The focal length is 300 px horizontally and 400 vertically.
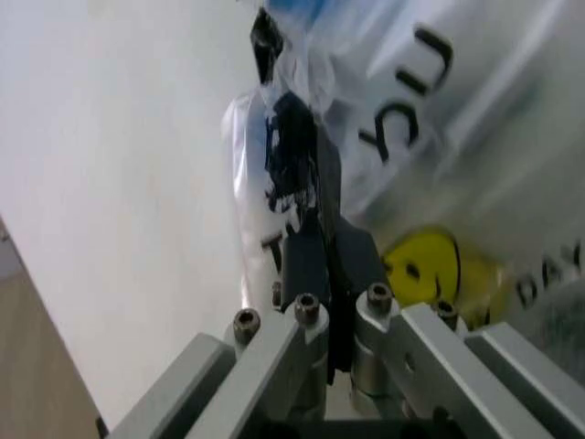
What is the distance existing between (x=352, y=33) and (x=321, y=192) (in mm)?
157

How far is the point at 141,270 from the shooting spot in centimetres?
50.8

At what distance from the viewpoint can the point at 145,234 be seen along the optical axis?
0.484 metres

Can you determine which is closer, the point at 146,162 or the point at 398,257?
the point at 398,257

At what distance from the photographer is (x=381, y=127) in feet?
0.796

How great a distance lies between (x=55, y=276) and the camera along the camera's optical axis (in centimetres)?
67.0

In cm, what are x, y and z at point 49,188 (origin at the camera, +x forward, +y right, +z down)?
(59.9, -49.1, -5.2)

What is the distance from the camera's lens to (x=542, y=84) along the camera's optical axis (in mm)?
175

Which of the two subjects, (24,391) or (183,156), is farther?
(24,391)

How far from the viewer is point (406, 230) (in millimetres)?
241

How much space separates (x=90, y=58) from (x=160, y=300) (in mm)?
311

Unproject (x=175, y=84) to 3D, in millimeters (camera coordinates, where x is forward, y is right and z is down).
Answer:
(392, -151, -137)

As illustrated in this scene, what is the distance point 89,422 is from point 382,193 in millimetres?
1984

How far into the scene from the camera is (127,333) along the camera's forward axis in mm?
568

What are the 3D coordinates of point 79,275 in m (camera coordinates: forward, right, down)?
(0.613, -0.438, 0.083)

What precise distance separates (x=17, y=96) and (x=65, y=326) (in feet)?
1.274

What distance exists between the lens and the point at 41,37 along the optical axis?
510mm

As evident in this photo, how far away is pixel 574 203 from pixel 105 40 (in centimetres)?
55.7

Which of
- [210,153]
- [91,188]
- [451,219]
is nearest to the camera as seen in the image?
[451,219]

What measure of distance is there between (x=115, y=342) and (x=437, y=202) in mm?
628

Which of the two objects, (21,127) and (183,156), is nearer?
(183,156)

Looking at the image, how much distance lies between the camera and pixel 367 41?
0.240 meters

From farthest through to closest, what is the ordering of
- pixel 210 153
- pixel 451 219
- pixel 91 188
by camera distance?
pixel 91 188 → pixel 210 153 → pixel 451 219
